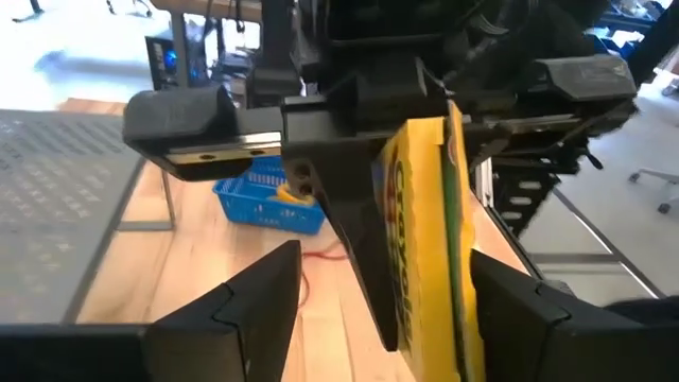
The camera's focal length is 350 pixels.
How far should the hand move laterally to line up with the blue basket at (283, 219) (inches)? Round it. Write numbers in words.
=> left: three inches
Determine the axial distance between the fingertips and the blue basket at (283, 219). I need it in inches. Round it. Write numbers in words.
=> thirteen inches
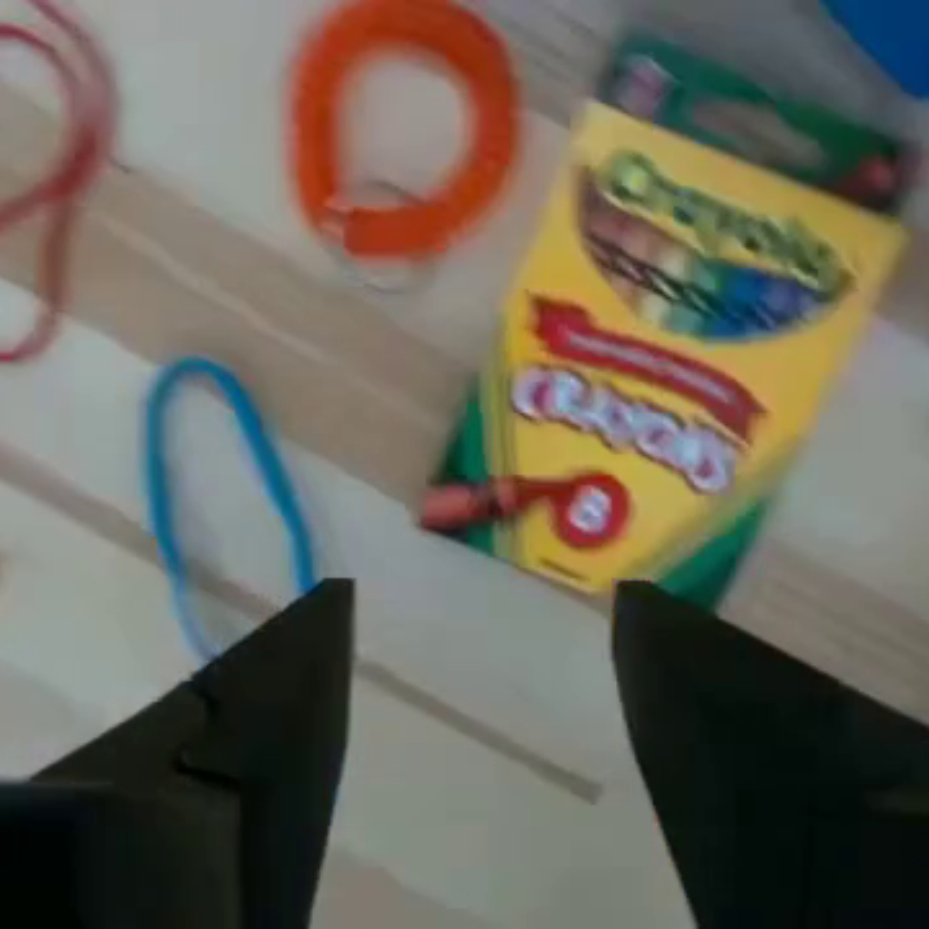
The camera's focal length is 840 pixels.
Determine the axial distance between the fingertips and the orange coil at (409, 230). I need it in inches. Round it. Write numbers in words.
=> four inches
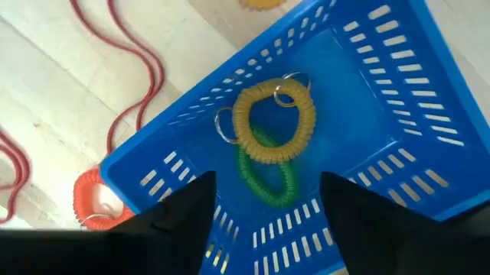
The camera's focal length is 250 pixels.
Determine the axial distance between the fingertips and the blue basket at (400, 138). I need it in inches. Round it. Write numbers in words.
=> two inches
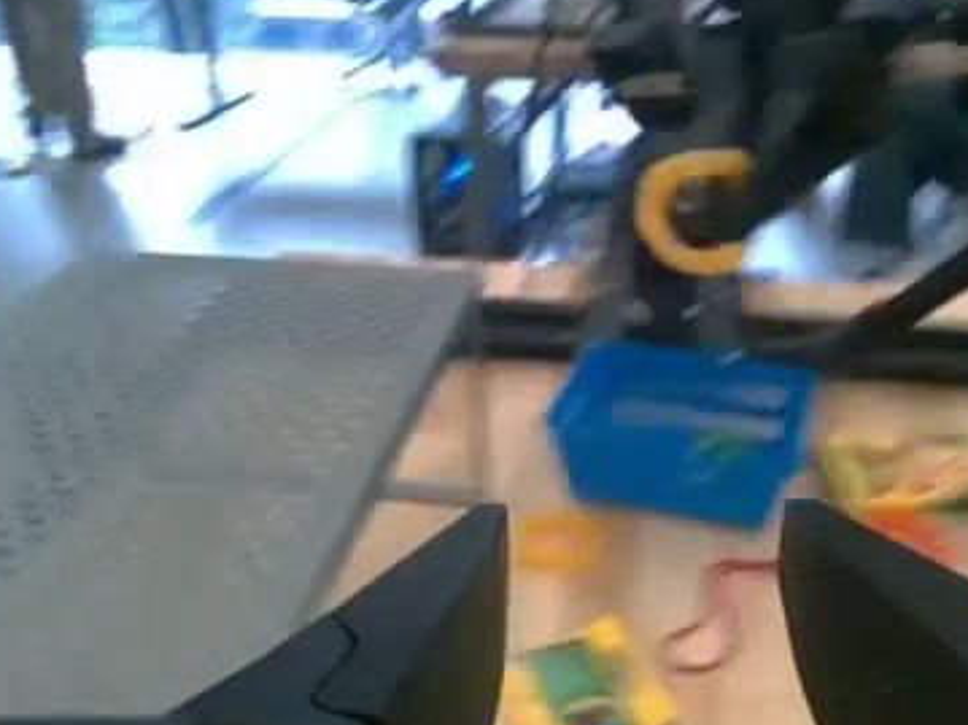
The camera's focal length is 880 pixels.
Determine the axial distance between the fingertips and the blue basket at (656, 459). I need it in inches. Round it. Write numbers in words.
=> fifteen inches
